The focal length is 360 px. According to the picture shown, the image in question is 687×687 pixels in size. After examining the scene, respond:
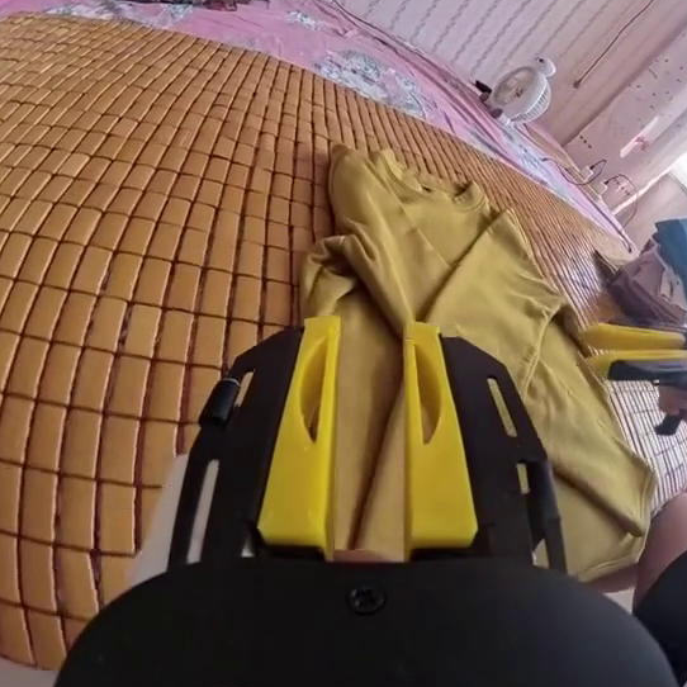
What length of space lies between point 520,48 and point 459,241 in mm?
1780

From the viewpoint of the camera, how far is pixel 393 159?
1.514 feet

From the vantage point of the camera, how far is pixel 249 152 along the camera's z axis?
0.355m

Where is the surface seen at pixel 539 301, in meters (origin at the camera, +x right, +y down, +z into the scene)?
(0.272, -0.057, 0.446)

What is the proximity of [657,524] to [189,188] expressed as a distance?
30.76 inches

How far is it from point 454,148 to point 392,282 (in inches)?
20.60

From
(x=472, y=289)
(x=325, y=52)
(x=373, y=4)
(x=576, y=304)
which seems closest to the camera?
(x=472, y=289)

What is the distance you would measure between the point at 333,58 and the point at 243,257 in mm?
720

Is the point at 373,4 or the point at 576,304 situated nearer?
the point at 576,304

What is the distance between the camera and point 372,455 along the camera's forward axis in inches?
9.62

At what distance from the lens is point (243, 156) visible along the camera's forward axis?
0.348 meters

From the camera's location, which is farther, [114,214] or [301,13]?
[301,13]

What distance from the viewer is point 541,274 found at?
534 millimetres

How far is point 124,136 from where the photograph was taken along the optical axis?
11.53 inches

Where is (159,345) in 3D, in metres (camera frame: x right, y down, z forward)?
(-0.121, 0.003, 0.219)

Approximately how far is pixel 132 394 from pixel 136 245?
0.383 ft

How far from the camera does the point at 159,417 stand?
0.199 m

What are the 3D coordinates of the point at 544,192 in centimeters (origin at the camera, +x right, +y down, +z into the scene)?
(54.0, -40.7, 81.1)

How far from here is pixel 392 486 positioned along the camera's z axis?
23.7cm

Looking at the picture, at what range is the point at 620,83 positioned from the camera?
1.338 m

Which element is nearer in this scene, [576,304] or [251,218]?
[251,218]

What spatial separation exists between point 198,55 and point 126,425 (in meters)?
0.585

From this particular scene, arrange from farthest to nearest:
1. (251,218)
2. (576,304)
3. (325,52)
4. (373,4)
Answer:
(373,4) > (325,52) > (576,304) > (251,218)
